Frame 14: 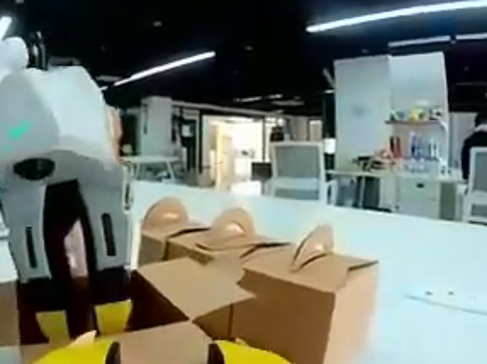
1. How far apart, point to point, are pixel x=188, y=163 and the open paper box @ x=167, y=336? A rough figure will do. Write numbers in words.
Five hundred sixteen centimetres
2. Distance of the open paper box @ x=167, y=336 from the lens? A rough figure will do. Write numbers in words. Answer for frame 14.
Seventeen centimetres
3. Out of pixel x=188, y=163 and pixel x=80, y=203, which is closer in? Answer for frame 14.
Pixel x=80, y=203
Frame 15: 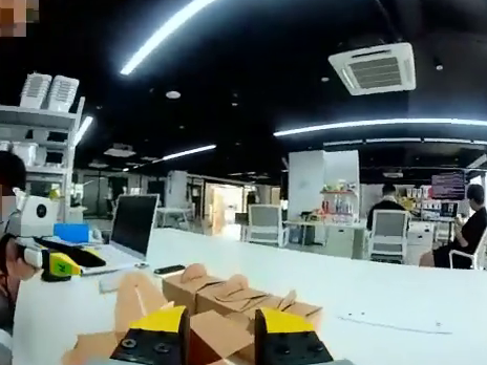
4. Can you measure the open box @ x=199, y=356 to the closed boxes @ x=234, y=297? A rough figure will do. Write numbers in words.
Fourteen centimetres
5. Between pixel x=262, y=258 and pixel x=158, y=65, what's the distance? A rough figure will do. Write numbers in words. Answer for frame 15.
Two hundred fifty-nine centimetres
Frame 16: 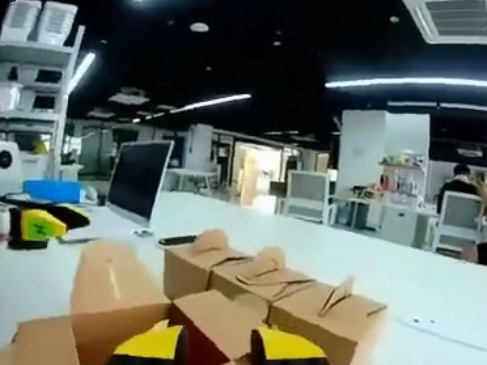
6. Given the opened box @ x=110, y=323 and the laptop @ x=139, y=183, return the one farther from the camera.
The laptop
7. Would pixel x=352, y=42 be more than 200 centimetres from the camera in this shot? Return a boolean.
True
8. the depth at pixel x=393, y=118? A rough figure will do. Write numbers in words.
Three hundred sixty-five centimetres
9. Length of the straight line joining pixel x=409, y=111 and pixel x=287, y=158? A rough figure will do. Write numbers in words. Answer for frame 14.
One hundred seventy-eight centimetres
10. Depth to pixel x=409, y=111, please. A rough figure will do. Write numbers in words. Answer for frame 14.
Three hundred sixty-three centimetres
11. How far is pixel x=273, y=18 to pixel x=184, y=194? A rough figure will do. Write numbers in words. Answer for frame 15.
Four hundred thirty-three centimetres
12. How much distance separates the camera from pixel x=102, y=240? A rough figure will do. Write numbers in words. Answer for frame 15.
Ninety-eight centimetres
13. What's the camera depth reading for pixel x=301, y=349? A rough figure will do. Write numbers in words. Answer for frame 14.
Twenty-six centimetres
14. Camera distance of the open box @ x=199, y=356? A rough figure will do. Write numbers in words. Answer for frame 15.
Twenty centimetres
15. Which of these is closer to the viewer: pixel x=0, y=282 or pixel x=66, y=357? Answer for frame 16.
Pixel x=66, y=357
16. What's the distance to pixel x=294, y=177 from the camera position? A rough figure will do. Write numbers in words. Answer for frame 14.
Two hundred eighty-six centimetres
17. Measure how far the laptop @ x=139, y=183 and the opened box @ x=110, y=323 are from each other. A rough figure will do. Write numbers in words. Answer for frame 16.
Sixty-four centimetres
